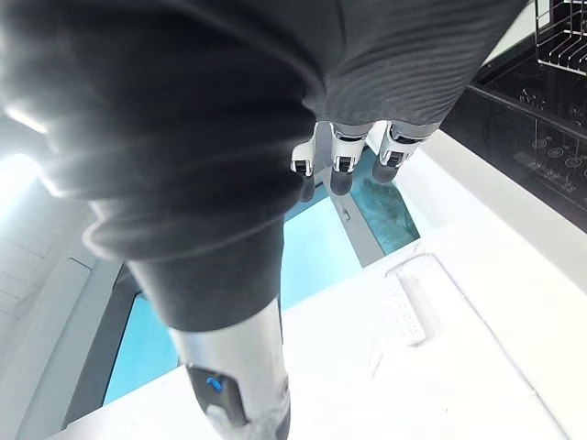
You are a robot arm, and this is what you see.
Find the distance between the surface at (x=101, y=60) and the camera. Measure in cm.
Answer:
Estimated at 3.9 cm.
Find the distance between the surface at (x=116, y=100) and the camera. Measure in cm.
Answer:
Estimated at 4.1 cm.
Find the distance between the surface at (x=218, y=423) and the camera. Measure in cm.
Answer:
Estimated at 7.6 cm.
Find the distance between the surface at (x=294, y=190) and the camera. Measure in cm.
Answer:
Estimated at 6.4 cm.
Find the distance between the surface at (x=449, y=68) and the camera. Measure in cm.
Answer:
Estimated at 6.9 cm.
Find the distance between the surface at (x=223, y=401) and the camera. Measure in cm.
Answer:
Estimated at 7.0 cm.
